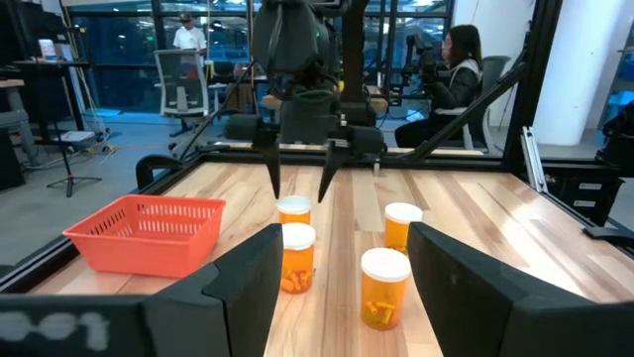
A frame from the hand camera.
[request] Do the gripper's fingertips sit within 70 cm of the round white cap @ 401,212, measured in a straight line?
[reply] yes
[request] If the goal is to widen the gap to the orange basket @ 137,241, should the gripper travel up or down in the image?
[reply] up
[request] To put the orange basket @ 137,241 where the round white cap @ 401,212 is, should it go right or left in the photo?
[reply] right
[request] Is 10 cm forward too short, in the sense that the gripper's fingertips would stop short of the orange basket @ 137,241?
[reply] yes
